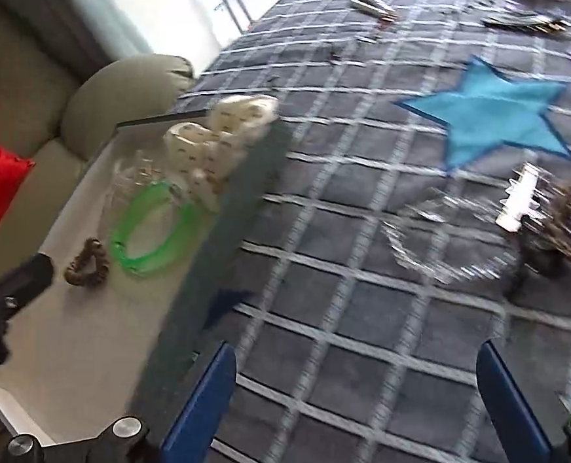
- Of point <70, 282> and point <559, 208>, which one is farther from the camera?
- Point <70, 282>.
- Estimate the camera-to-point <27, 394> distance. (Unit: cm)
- 27.2 centimeters.
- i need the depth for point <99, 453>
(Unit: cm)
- 6.7 centimeters.
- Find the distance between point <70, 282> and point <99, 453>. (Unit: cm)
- 27.1 centimeters.
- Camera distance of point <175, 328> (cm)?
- 21.4 centimeters.
